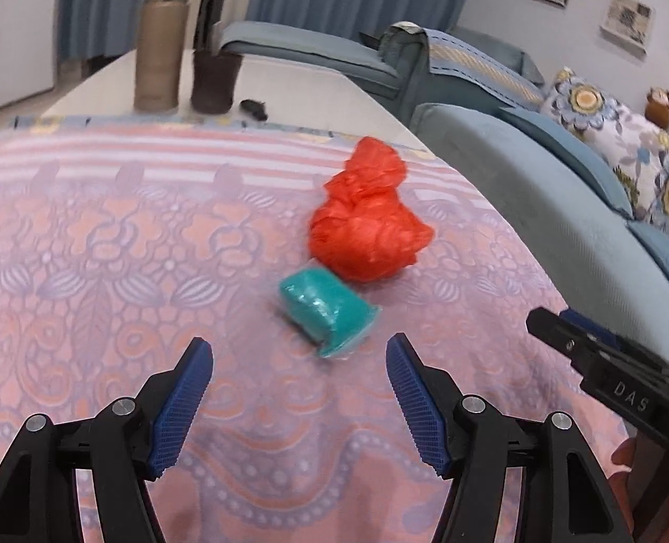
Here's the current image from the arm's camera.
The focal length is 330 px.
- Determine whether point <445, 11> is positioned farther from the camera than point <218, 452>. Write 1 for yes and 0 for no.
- 1
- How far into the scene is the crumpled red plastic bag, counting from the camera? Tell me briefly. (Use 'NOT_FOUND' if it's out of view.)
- Somewhere near 23.0 cm.
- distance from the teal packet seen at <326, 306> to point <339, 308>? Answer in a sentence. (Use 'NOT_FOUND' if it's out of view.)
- My estimate is 0.9 cm.
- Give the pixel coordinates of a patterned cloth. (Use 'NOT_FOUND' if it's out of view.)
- <89, 253>
